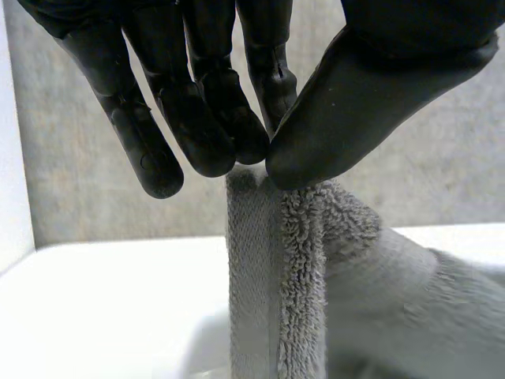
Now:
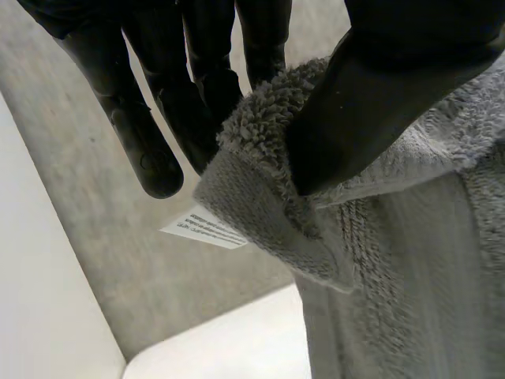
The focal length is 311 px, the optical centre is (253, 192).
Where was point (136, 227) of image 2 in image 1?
[93, 117]
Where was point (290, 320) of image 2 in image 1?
[213, 262]
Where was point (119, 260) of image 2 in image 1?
[63, 145]
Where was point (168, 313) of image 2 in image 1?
[96, 218]
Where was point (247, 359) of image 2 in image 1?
[153, 280]
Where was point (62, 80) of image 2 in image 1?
out of view
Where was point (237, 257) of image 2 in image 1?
[186, 188]
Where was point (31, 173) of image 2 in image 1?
out of view
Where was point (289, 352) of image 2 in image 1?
[198, 286]
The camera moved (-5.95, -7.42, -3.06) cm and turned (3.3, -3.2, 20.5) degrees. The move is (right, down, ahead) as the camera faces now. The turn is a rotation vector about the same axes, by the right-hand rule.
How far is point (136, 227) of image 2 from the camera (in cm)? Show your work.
Match in image 1: (93, 117)
Lens distortion: small
Without the rotation = (93, 117) rotated by (-3.3, 3.2, -20.5) degrees = (103, 193)
Disparity in y = 193 - 227 = -34 px
Pixels from centre = 193 - 192 = 1 px
Depth = (focal length * move down - pixels from centre * move ahead) / disparity = (311 * (-7.42) - 1 * (-3.06)) / (-34) = (-2307.62 - (-3.06)) / (-34) = -2304.56 / (-34) = 67.8 cm
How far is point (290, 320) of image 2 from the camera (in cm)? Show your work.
Match in image 1: (213, 262)
Lens distortion: small
Without the rotation = (213, 262) rotated by (-3.3, 3.2, -20.5) degrees = (260, 287)
Disparity in y = 287 - 320 = -33 px
Pixels from centre = 287 - 192 = 95 px
Depth = (focal length * move down - pixels from centre * move ahead) / disparity = (311 * (-7.42) - 95 * (-3.06)) / (-33) = (-2307.62 - (-290.7)) / (-33) = -2016.92 / (-33) = 61.1 cm
